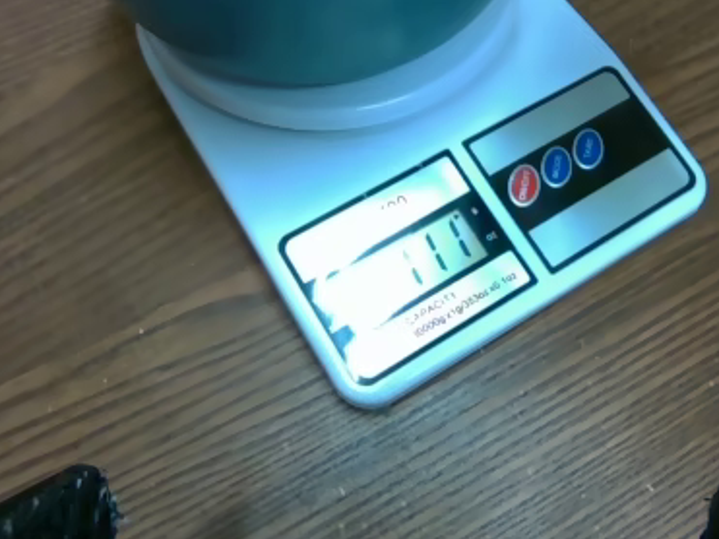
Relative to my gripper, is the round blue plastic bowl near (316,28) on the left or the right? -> left
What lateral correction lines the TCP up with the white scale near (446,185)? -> right: 0.9 cm
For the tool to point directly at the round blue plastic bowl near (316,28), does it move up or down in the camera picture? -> up
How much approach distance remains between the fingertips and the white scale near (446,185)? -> 13.7 cm
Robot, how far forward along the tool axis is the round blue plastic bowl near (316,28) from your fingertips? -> 10.0 cm
